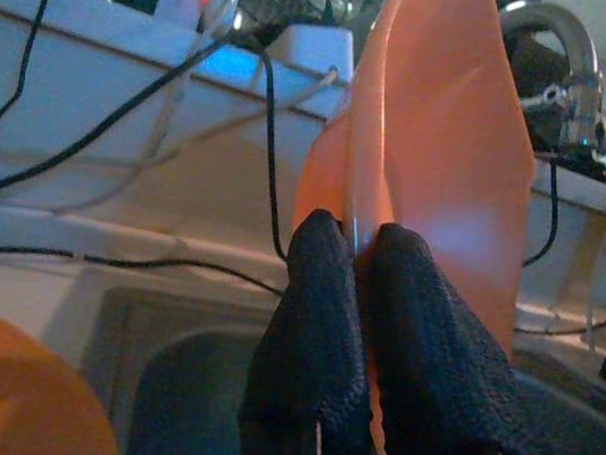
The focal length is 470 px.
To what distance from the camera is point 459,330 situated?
0.066m

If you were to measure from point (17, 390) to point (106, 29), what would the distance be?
290mm

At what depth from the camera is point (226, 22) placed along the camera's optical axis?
417 millimetres

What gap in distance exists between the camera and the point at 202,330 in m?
0.393

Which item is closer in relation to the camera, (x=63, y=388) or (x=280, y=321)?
(x=280, y=321)

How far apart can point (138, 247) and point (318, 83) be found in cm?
23.9

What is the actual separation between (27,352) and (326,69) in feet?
1.077

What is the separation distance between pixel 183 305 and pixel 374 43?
356 mm

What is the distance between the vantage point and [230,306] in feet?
1.434

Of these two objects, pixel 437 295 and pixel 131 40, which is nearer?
pixel 437 295

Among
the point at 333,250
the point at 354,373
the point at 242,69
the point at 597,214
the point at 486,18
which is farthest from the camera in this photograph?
the point at 597,214

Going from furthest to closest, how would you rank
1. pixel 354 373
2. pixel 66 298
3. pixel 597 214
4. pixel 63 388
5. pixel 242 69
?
pixel 597 214 > pixel 242 69 > pixel 66 298 > pixel 63 388 > pixel 354 373

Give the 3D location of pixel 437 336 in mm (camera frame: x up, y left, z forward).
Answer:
(-15, -19, 65)

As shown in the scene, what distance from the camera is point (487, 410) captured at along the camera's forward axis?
5.7cm

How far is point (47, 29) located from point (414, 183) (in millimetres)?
339

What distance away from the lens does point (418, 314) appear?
6.9 centimetres

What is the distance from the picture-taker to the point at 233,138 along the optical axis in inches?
18.04

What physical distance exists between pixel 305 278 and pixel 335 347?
1.5cm

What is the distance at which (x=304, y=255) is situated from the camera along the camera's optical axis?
0.080m

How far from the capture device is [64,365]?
26.7 centimetres

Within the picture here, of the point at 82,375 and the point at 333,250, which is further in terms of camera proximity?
the point at 82,375

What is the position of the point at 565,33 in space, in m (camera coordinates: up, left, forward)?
(0.141, -0.191, 0.320)

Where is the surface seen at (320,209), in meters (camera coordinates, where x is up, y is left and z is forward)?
(0.004, -0.003, 0.093)
